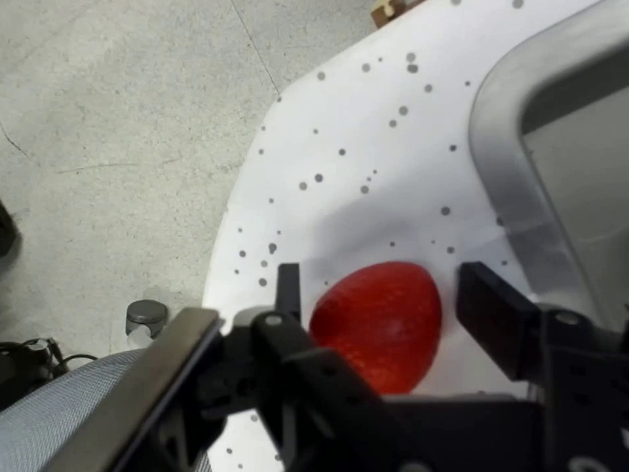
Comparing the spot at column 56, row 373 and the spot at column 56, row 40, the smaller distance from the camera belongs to the spot at column 56, row 40.
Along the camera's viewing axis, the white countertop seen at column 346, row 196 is 18 cm out.
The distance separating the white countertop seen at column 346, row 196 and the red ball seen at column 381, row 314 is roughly 5 cm.
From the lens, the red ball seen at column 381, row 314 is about 15 cm away.
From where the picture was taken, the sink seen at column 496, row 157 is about 16 cm away.
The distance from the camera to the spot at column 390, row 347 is 15 cm.
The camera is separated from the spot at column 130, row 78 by 79 cm.
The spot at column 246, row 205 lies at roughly 19 cm from the camera.
